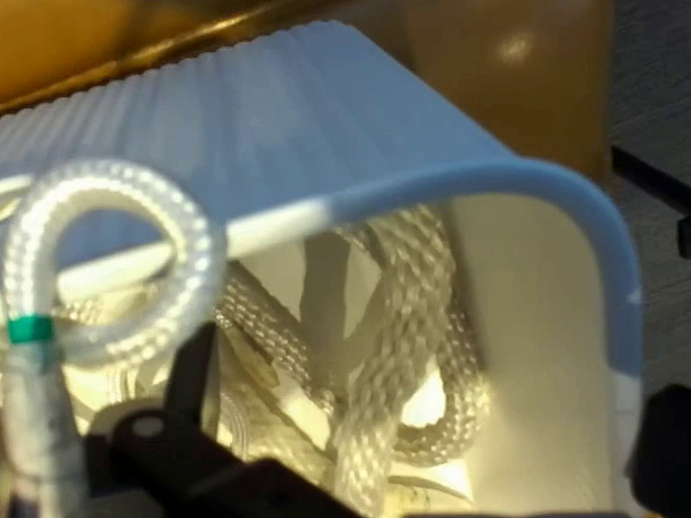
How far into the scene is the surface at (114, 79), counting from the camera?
25.2 centimetres
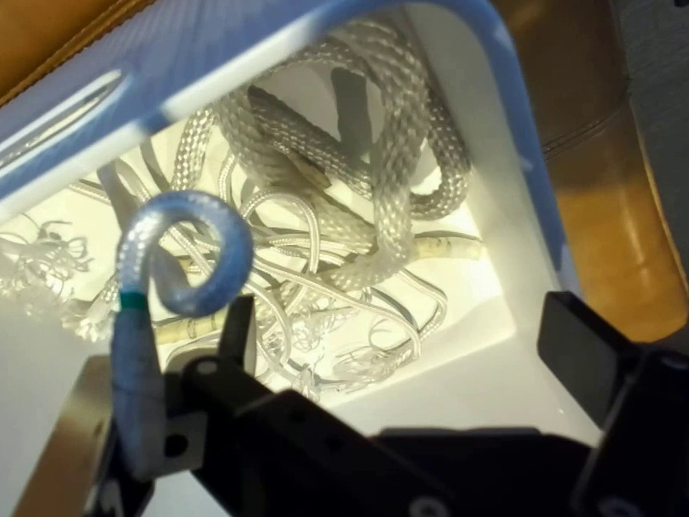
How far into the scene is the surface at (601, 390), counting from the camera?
13.6 centimetres
